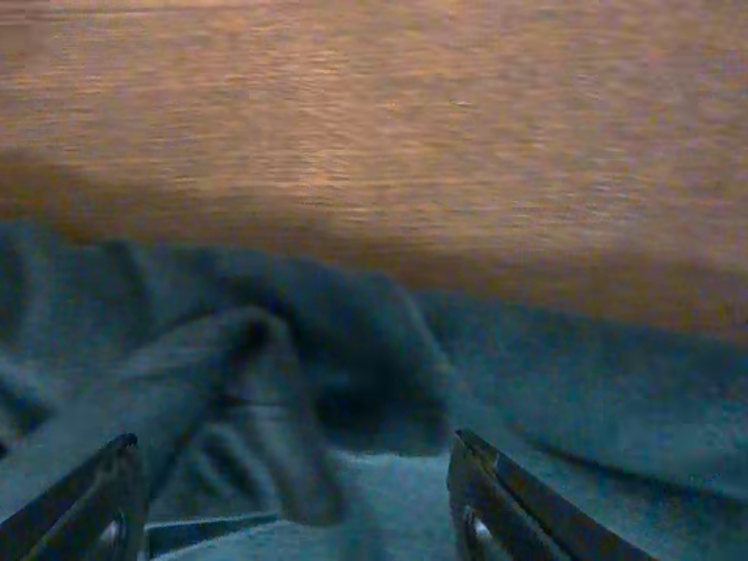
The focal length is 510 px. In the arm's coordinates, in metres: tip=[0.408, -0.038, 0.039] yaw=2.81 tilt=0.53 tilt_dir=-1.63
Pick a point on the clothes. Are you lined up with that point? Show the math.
Clothes: at (253, 388)
Spot straight below the gripper: (307, 438)
Error right in the picture ≈ -0.012 m
Error up in the picture ≈ 0.011 m
Picture right, in the arm's axes = (cos(yaw), sin(yaw)) = (cos(2.81), sin(2.81)) = (-0.946, 0.326)
Picture up, in the arm's axes = (-sin(yaw), cos(yaw)) = (-0.326, -0.946)
Move = error right × picture right + error up × picture up = -0.012 × (-0.946, 0.326) + 0.011 × (-0.326, -0.946) = (0.008, -0.014) m
New position = tip + move = (0.408, -0.038) + (0.008, -0.014) = (0.416, -0.052) m
Length of the move = √(0.008² + (-0.014)²) = 0.016 m
Lined up (within 0.02 m)? 0.016 < 0.02, so yes
